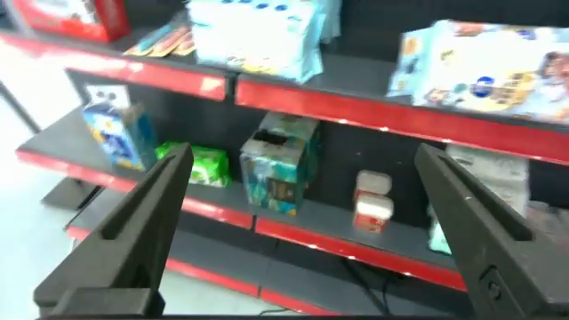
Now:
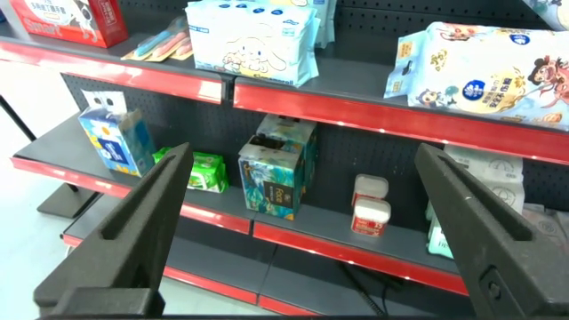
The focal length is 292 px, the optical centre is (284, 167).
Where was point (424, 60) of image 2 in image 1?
[431, 58]
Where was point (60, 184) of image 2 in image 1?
[63, 177]
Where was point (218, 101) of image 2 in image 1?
[220, 98]
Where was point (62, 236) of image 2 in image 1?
[66, 229]
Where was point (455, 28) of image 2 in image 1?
[462, 25]
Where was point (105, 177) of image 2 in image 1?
[108, 171]
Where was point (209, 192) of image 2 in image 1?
[211, 187]
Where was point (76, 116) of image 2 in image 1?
[79, 109]
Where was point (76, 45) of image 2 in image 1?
[78, 40]
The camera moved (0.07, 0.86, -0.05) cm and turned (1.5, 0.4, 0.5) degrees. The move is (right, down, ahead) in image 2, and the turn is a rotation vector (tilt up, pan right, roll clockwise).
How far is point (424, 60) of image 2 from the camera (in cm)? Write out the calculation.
Match in image 1: (431, 58)
Lens distortion: small
Without the rotation = (431, 58) rotated by (-1.5, -0.4, -0.5) degrees = (426, 66)
Disparity in y = 66 − 60 = 6 px, too small to triangulate
Depth by eye ≈ 39.8 cm
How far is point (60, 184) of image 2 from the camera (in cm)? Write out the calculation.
Match in image 1: (63, 177)
Lens distortion: small
Without the rotation = (63, 177) rotated by (-1.5, -0.4, -0.5) degrees = (60, 187)
Disparity in y = 187 − 184 = 3 px, too small to triangulate
Depth by eye ≈ 136.0 cm
